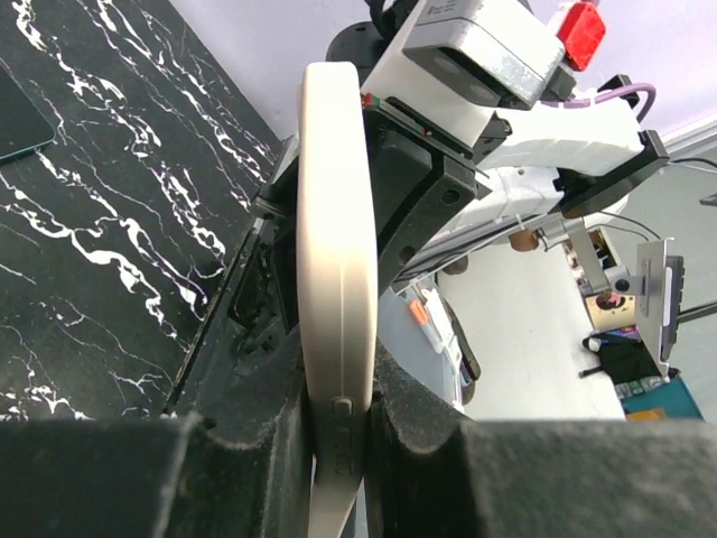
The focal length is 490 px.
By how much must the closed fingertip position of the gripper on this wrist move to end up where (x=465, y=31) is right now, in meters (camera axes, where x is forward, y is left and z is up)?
(0.010, -0.042, 0.097)

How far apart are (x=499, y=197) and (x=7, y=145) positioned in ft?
1.39

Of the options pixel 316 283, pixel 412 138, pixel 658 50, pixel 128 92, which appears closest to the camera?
pixel 316 283

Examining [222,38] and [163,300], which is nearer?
[163,300]

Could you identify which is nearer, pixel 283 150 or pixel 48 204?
pixel 48 204

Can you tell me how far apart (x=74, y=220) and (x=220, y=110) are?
29.2cm

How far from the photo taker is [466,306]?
2729mm

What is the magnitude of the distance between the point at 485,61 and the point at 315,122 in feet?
0.32

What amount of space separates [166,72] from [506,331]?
2.35 meters

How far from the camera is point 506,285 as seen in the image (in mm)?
2750

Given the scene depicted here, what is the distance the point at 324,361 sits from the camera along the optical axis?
3.13 inches

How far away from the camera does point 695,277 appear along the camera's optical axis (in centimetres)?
278.9

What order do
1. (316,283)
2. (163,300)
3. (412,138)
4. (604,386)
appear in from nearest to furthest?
(316,283) < (412,138) < (163,300) < (604,386)

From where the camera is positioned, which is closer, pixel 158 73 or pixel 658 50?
pixel 158 73

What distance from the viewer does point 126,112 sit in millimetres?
459

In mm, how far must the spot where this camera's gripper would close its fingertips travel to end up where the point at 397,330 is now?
681

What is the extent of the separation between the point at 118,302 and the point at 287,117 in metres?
0.44

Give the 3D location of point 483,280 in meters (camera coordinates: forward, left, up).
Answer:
(2.795, -0.714, -0.068)

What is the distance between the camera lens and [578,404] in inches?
90.00

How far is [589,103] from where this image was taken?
0.41m

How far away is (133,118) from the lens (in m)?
0.47

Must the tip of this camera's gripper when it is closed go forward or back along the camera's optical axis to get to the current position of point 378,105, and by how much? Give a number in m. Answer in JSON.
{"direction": "forward", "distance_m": 0.047}

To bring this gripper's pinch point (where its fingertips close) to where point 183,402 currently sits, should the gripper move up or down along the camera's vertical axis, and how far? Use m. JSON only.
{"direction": "down", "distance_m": 0.090}

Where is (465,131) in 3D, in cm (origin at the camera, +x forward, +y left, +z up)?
(21.4, -4.7, 6.0)

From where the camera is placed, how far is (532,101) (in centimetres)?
17.2

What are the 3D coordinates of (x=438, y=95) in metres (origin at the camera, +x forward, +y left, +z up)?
(0.201, -0.033, 0.071)
